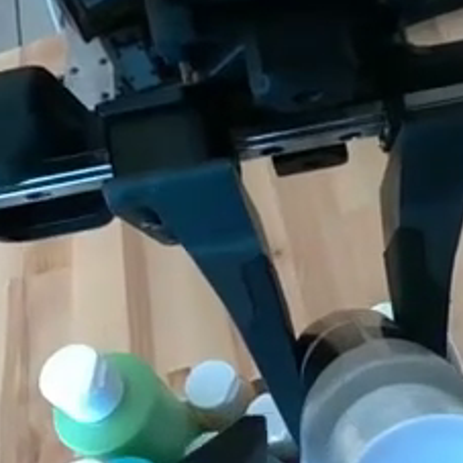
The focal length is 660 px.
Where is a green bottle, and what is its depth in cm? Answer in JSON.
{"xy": [123, 417], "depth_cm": 28.2}
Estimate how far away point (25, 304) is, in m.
0.52
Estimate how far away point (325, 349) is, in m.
0.15
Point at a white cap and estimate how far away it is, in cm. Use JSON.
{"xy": [82, 386], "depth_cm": 26.5}
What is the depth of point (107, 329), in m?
0.49
